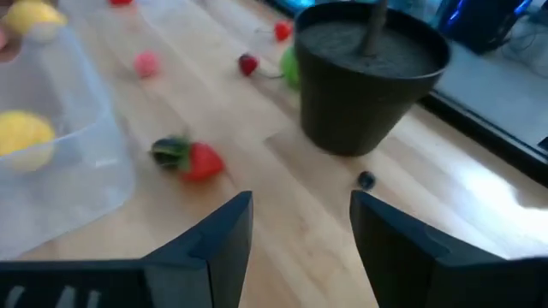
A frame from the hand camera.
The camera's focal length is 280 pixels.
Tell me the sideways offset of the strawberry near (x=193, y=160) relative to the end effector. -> 7.5 centimetres to the left
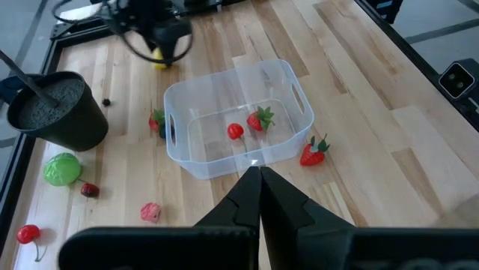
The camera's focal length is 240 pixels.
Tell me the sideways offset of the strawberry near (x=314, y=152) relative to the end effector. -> 9.4 centimetres to the right
